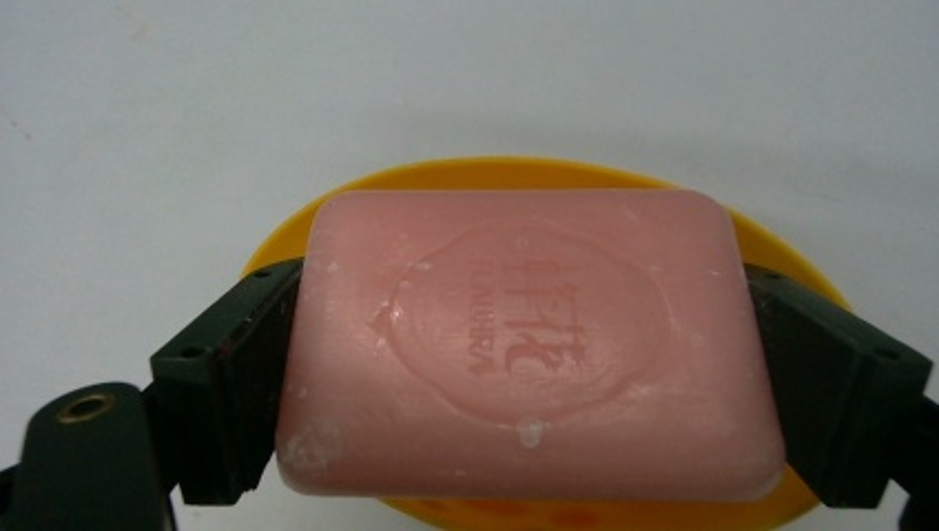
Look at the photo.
Would you mind estimating how wide the pink soap bar is, in mm? No need to be exact. ~48 mm
how big is the pink soap bar lengthwise
Measure in mm. No need to be exact. ~72 mm
